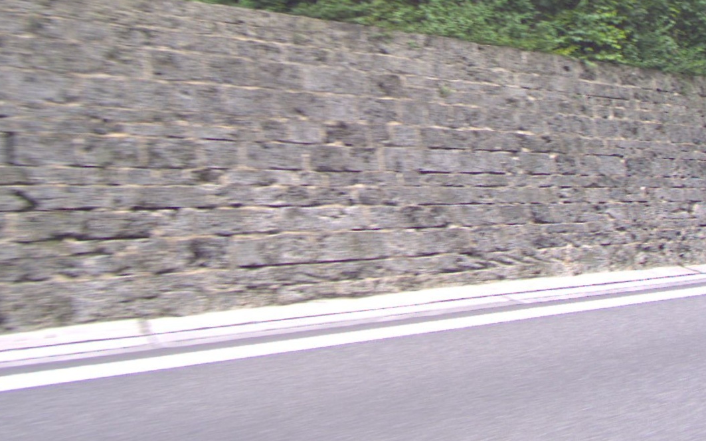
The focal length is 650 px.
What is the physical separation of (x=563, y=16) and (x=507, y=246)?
3.84 m

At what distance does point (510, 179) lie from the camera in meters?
8.56

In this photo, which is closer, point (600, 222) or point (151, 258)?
point (151, 258)

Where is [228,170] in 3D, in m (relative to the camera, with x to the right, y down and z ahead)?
(-1.27, -0.49, 6.68)

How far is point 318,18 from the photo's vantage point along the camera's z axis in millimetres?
7520

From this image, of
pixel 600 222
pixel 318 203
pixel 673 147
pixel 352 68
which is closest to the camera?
pixel 318 203

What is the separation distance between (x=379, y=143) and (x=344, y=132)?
0.48 metres

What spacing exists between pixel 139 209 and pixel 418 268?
318 centimetres

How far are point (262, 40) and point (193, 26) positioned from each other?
0.76m

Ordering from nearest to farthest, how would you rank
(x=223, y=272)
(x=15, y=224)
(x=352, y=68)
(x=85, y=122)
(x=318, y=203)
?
(x=15, y=224) → (x=85, y=122) → (x=223, y=272) → (x=318, y=203) → (x=352, y=68)

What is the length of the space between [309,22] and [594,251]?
4958 mm

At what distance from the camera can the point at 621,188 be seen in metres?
9.71

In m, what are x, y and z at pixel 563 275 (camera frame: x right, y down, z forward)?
(2.76, 0.69, 8.61)

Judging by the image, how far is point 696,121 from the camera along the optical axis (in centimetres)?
1097

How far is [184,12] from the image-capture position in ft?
21.9

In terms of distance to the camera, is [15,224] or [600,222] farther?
[600,222]

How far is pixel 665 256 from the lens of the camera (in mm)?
9863

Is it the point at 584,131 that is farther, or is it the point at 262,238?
the point at 584,131

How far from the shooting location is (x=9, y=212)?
5614 mm

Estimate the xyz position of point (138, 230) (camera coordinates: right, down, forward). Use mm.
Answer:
(-1991, 83, 6121)

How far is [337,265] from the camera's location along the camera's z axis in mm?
7060

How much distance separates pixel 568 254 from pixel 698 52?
17.7 feet

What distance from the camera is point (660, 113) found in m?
10.5
